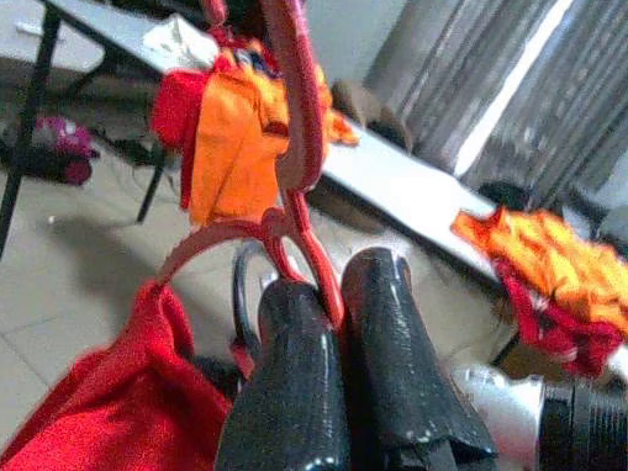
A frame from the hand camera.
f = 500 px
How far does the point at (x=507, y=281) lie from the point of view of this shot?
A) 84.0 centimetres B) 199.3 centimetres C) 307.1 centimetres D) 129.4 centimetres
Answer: A) 84.0 centimetres
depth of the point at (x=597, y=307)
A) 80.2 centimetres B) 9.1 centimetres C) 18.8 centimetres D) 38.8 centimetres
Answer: A) 80.2 centimetres
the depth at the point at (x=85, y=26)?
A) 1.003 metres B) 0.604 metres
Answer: A) 1.003 metres
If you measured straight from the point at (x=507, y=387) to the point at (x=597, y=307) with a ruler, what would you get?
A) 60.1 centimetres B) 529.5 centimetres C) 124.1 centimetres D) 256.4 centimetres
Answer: A) 60.1 centimetres
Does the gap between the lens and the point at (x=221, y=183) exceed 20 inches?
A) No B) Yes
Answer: B) Yes
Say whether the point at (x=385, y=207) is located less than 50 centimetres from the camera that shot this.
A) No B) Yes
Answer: A) No
